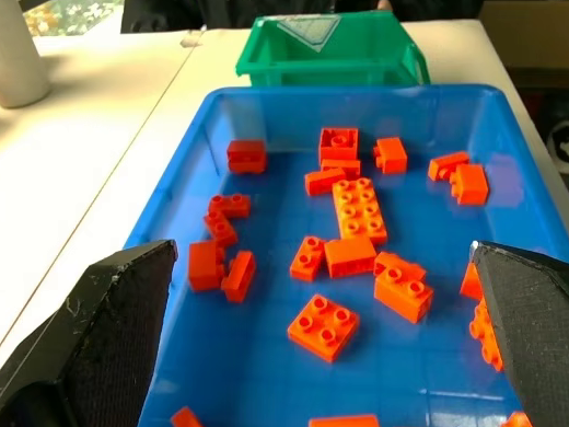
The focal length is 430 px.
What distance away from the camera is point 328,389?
219 mm

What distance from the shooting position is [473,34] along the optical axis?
0.56 metres

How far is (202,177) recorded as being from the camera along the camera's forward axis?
31.3cm

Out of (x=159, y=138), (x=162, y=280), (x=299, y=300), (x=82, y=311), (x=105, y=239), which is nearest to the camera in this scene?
(x=82, y=311)

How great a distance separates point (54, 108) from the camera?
0.51 metres

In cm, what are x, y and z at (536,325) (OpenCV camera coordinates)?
(4.3, 1.9, 7.3)

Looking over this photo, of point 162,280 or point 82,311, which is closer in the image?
point 82,311

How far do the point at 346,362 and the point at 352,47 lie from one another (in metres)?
0.33

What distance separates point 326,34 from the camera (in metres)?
0.44

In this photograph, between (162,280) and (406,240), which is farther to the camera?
(406,240)

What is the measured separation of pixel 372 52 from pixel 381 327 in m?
0.31

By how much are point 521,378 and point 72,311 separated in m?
0.08

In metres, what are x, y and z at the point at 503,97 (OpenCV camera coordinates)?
(0.160, -0.084, 0.314)

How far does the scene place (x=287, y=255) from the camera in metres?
0.29

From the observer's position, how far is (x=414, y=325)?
24.1cm

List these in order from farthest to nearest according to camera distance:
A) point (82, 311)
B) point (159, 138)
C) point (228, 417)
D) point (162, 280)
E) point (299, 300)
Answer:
point (159, 138)
point (299, 300)
point (228, 417)
point (162, 280)
point (82, 311)

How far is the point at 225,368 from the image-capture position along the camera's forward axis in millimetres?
230

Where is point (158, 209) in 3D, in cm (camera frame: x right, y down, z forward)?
(-7.3, -0.2, 25.0)

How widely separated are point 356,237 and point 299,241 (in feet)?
0.13

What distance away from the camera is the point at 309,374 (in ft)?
0.74

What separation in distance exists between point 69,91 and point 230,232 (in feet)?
1.23

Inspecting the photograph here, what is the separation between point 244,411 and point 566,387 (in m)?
0.18
